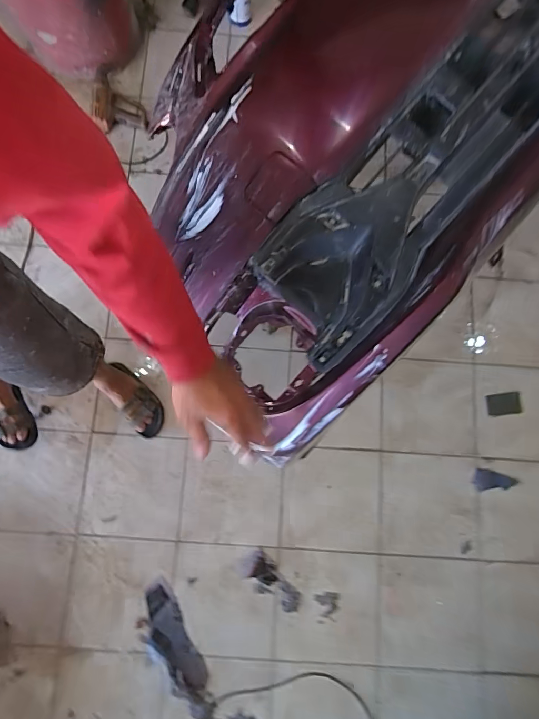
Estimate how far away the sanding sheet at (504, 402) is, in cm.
124.9
